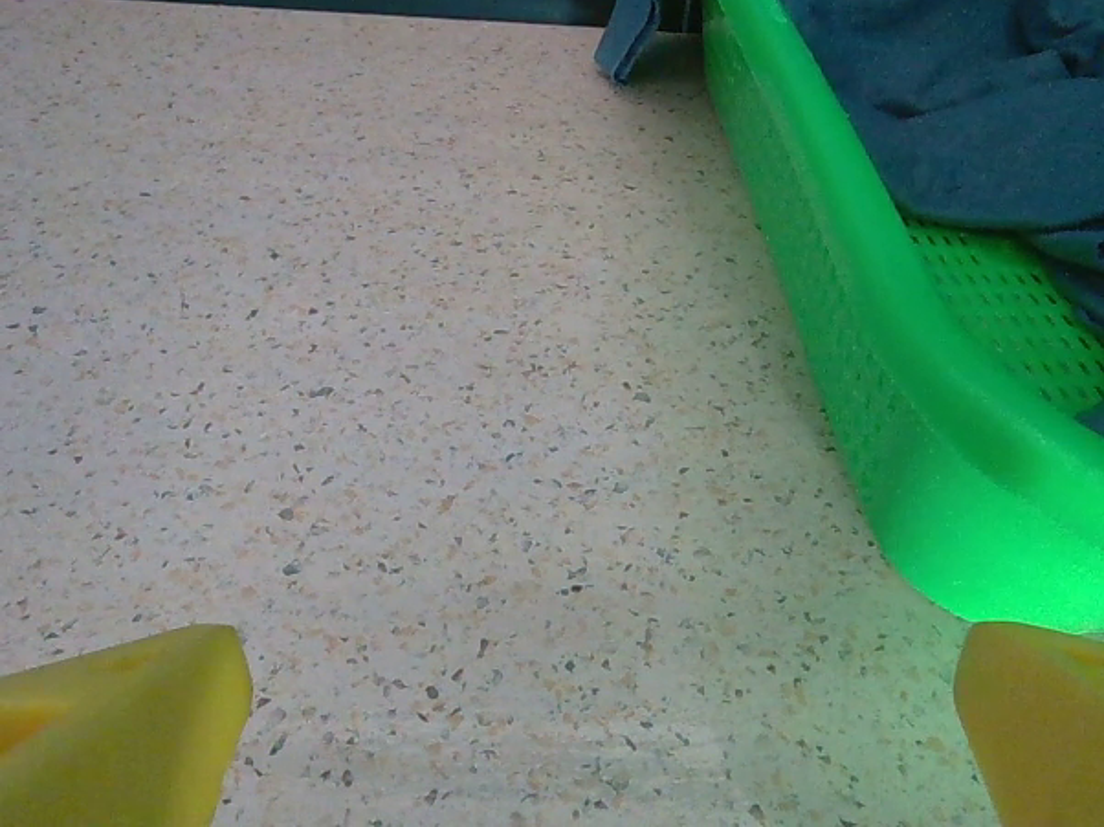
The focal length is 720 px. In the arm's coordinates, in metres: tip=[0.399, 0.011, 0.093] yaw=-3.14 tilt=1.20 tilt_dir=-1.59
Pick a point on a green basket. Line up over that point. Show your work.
Green basket: at (956, 367)
Going straight down, the gripper lands at: (574, 812)
Offset right in the picture ≈ 0.056 m
Offset up in the picture ≈ 0.043 m
Picture right, in the arm's axes = (cos(yaw), sin(yaw)) = (cos(-3.14), sin(-3.14)) = (-1.000, -0.002)
Picture up, in the arm's axes = (-sin(yaw), cos(yaw)) = (0.002, -1.000)
Move = offset right × picture right + offset up × picture up = 0.056 × (-1.000, -0.002) + 0.043 × (0.002, -1.000) = (-0.056, -0.043) m
Goal = tip + move = (0.399, 0.011) + (-0.056, -0.043) = (0.343, -0.032) m
Distance to move = √((-0.056)² + (-0.043)²) = 0.071 m
Lined up before moving (within 0.02 m)? 0.071 ≥ 0.02, so no
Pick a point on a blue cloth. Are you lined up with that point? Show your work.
Blue cloth: at (1000, 76)
Going straight down, the gripper lands at: (574, 812)
Offset right in the picture ≈ 0.185 m
Offset up in the picture ≈ 0.286 m
Picture right, in the arm's axes = (cos(yaw), sin(yaw)) = (cos(-3.14), sin(-3.14)) = (-1.000, -0.002)
Picture up, in the arm's axes = (-sin(yaw), cos(yaw)) = (0.002, -1.000)
Move = offset right × picture right + offset up × picture up = 0.185 × (-1.000, -0.002) + 0.286 × (0.002, -1.000) = (-0.184, -0.286) m
Goal = tip + move = (0.399, 0.011) + (-0.184, -0.286) = (0.215, -0.275) m
Distance to move = √((-0.184)² + (-0.286)²) = 0.340 m
Lined up (within 0.02 m)? 0.340 ≥ 0.02, so no
